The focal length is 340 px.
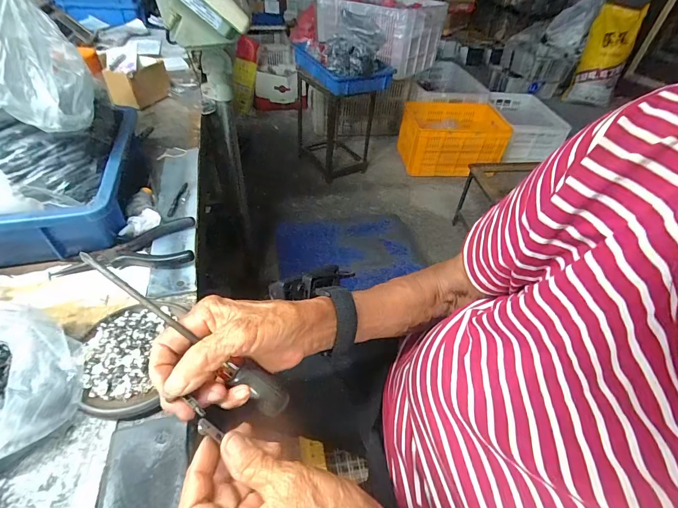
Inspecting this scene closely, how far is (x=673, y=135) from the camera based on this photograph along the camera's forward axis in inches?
6.92

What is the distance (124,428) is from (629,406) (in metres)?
0.342

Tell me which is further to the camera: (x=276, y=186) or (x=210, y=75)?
(x=276, y=186)

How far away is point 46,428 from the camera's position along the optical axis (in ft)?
0.854

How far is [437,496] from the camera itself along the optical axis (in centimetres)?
27.9

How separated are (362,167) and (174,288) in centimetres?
152.8

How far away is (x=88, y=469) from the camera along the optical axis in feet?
0.851

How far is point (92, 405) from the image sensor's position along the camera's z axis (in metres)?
0.280

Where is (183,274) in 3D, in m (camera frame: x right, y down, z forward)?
(-0.181, 0.023, 0.399)

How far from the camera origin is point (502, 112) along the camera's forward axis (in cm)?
199.9

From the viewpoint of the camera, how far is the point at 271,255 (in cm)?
114.1

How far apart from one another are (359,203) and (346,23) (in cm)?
72.4

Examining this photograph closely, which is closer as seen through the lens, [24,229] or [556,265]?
[556,265]

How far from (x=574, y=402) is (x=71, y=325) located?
0.439 meters

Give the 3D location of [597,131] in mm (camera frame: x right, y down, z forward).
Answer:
(154, -73, 203)

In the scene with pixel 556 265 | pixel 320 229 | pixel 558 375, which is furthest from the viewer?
pixel 320 229

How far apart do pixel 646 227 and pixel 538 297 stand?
0.233 ft

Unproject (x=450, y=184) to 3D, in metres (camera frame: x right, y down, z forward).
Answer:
(0.572, -0.357, 1.755)

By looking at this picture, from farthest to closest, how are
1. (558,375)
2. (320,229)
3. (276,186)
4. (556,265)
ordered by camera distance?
1. (276,186)
2. (320,229)
3. (556,265)
4. (558,375)

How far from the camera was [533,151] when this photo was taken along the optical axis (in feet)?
5.753

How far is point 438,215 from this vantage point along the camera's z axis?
155.7 cm

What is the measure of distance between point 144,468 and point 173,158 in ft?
1.571
